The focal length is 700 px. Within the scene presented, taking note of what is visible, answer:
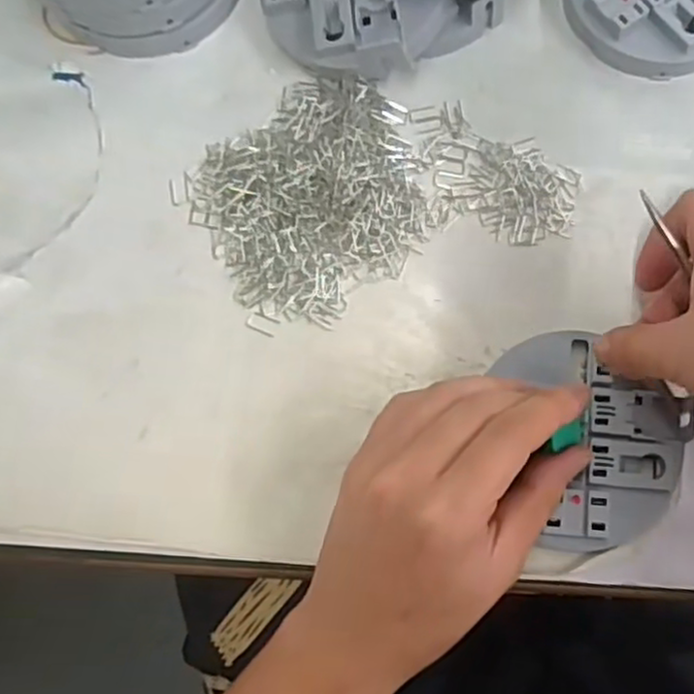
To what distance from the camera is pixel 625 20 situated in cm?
36.3

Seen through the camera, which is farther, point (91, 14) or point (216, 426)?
point (91, 14)

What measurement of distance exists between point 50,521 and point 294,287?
154 millimetres

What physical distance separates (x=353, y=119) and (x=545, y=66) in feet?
0.371

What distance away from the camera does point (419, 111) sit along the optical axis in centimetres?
38.9

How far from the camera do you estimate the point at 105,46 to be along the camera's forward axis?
42.4 centimetres

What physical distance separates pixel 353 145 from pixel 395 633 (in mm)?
241

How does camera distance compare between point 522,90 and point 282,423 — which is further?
point 522,90

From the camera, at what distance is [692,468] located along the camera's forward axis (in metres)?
0.316

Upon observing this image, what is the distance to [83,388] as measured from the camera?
0.370 metres

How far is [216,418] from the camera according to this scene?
1.172 feet

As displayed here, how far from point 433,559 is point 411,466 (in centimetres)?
3.6

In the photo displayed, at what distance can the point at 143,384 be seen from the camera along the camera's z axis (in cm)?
36.9

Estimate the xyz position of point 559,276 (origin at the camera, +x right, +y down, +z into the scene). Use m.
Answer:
(0.112, -0.037, 0.354)

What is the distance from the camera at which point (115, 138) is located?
410mm

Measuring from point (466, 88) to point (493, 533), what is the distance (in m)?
0.247

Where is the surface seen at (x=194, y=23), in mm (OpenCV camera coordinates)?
(-77, -174, 411)

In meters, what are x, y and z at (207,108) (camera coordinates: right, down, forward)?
(-0.071, -0.129, 0.409)

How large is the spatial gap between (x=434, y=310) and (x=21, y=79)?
0.838 ft

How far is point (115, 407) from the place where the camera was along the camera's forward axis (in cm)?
36.6
